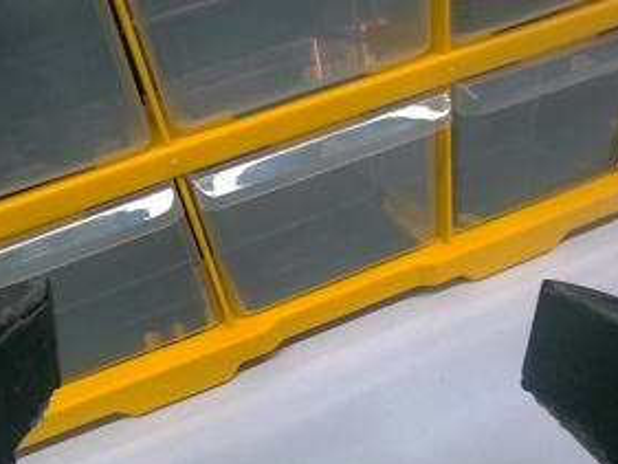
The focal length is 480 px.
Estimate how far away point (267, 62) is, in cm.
18.5
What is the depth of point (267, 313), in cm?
23.9
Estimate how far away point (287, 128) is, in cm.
19.1
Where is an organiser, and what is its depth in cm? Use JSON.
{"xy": [117, 258], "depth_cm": 20.5}
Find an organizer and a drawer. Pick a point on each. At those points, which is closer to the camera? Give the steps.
Organizer: at (243, 53), depth ≈ 18.1 cm
Drawer: at (317, 205), depth ≈ 22.1 cm
Depths: 18.1 < 22.1
Closer to the camera: organizer
